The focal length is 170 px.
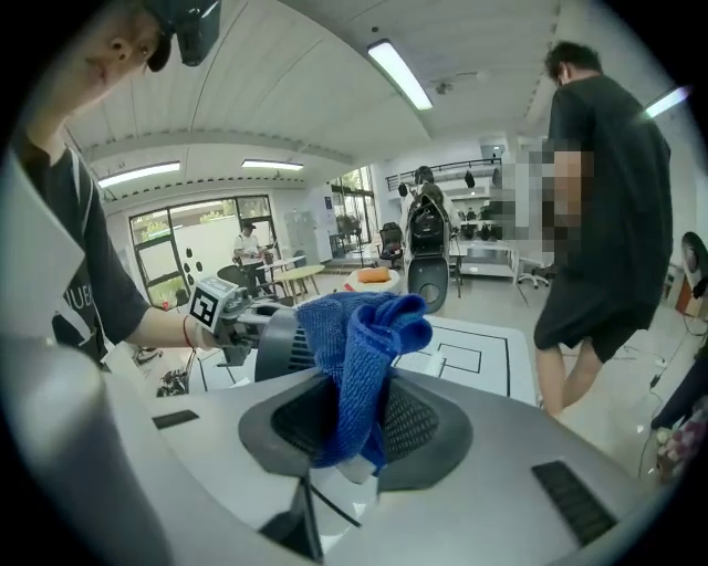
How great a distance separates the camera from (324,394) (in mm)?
82

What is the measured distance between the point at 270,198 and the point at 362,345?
5.209m

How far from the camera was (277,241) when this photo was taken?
4.507 meters

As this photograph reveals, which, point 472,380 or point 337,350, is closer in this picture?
point 337,350

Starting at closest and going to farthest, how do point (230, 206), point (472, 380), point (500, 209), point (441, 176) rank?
point (472, 380) < point (500, 209) < point (441, 176) < point (230, 206)

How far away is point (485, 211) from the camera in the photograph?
2146 mm

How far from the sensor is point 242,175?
3091 millimetres

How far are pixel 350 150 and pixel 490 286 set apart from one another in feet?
12.696

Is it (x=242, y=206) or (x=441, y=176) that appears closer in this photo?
(x=441, y=176)

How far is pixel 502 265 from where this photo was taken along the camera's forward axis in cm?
259.6

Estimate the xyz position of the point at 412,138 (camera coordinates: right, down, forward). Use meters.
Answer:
(1.104, -2.969, 2.662)

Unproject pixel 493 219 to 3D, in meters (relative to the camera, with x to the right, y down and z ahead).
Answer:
(2.127, -1.022, 2.085)

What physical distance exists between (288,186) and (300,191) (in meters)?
0.448

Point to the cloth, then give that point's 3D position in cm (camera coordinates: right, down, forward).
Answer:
(360, 353), at (0.1, 3.3, 7.7)

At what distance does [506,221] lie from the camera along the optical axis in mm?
1962

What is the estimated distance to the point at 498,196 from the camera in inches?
75.51

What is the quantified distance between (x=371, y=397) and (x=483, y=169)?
330.1 cm

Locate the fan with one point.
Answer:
(281, 344)

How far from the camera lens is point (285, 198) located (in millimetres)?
4286
